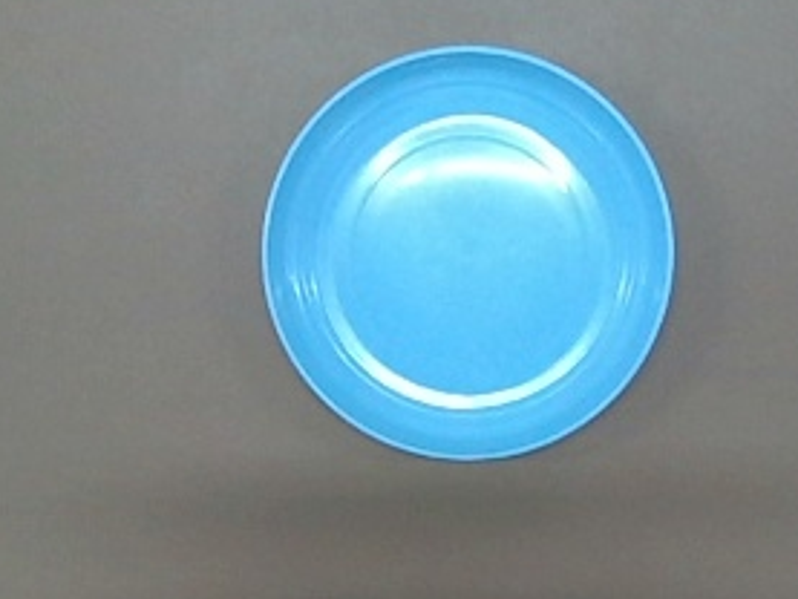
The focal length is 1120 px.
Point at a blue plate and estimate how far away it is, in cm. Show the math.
Pixel: (468, 260)
Opposite edges: (324, 107), (613, 397)
Size in the image = sqrt((613 - 324)^2 + (397 - 107)^2) = 409 px
Actual size: about 19.6 cm
Depth = focal length * actual size / size in the image = 1120 * 19.6 / 409 = 53.7 cm
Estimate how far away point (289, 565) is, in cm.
58.2
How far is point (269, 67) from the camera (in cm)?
54.9
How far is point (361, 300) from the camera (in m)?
0.556
